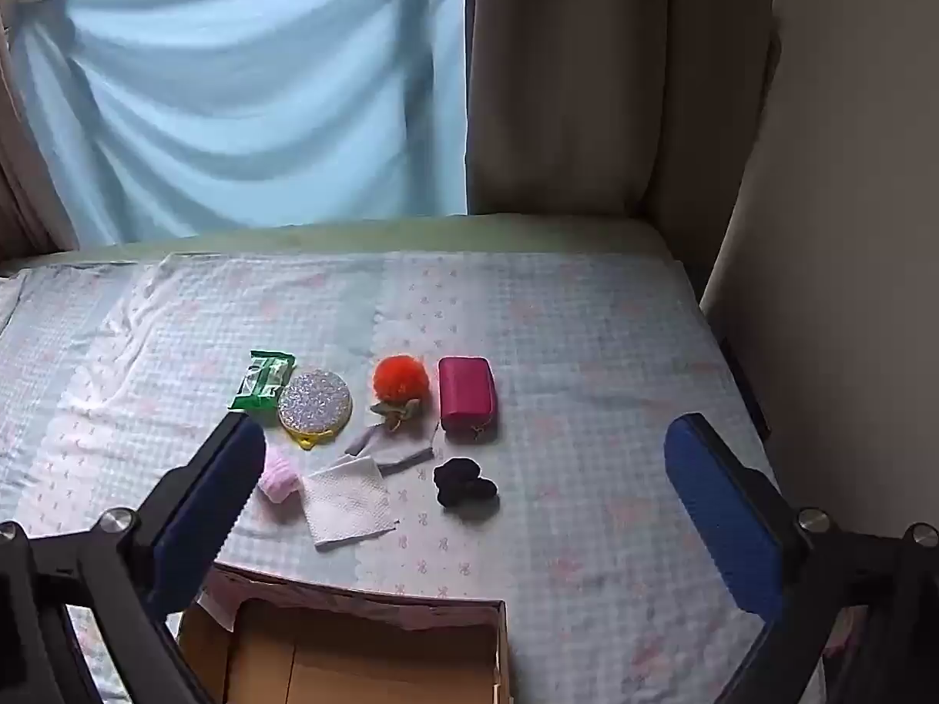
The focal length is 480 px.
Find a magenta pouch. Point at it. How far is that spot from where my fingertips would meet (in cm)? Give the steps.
Where the fingertips would meet: at (466, 412), depth ~ 12.9 cm
Magenta pouch: at (466, 395), depth ~ 58.2 cm
Ahead = object depth - fingertip depth = 58.2 - 12.9 = 45.3 cm
Right of the fingertips ~ 0.3 cm
Down from the fingertips ~ 10.6 cm
Distance = sqrt(ahead**2 + right**2 + down**2) = sqrt(45.3**2 + 0.3**2 + 10.6**2) = 46.5 cm
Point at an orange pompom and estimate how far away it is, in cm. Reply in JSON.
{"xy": [398, 376], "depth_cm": 59.1}
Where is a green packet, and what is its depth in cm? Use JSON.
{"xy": [262, 380], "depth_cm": 62.2}
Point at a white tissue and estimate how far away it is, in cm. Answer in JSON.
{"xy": [348, 501], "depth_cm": 51.4}
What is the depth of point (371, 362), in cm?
67.5
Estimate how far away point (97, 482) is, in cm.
49.6
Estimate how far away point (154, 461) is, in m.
0.53
